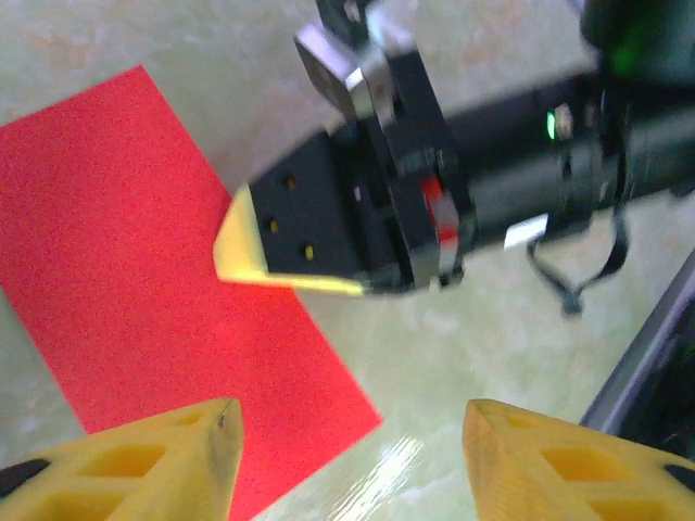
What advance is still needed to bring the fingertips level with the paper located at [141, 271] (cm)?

10.3 cm.

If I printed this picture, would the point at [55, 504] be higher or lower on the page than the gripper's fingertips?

Lower.

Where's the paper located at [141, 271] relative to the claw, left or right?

Left.

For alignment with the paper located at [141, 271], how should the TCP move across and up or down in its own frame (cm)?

Left: 10.1 cm; down: 3.1 cm.

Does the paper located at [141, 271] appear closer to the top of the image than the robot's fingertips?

Yes.

